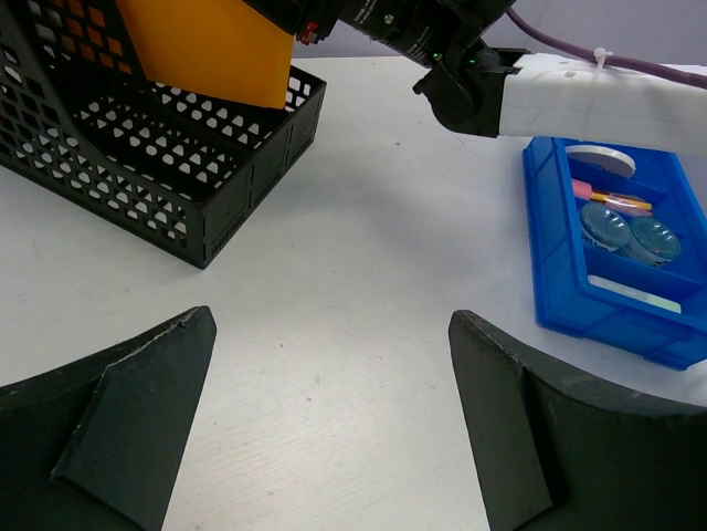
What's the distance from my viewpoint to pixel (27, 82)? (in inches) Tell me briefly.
The range from the camera to pixel (27, 82) is 13 in.
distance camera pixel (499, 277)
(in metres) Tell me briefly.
From the viewpoint of this photo, pixel (499, 277) is 0.52 m away.
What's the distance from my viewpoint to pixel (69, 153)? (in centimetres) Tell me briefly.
The range from the camera to pixel (69, 153) is 38 cm.
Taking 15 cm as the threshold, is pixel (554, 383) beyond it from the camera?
no
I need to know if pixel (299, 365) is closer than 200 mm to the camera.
no
